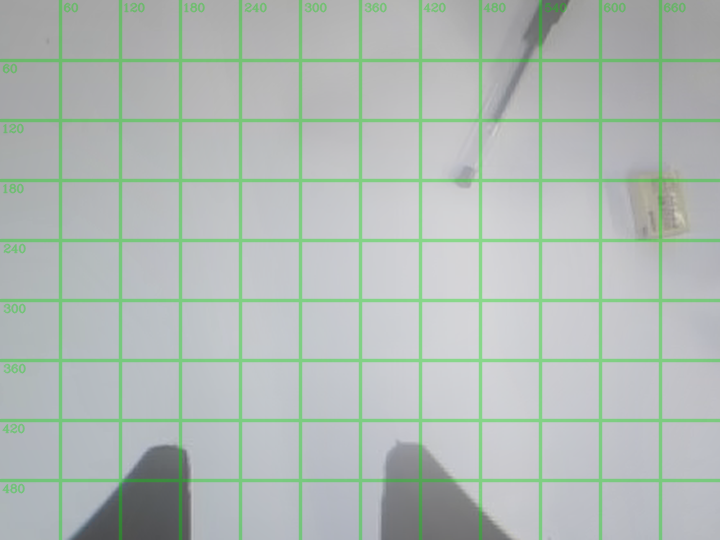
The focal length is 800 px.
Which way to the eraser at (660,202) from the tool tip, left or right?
Right
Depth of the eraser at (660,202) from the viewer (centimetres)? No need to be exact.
40 centimetres
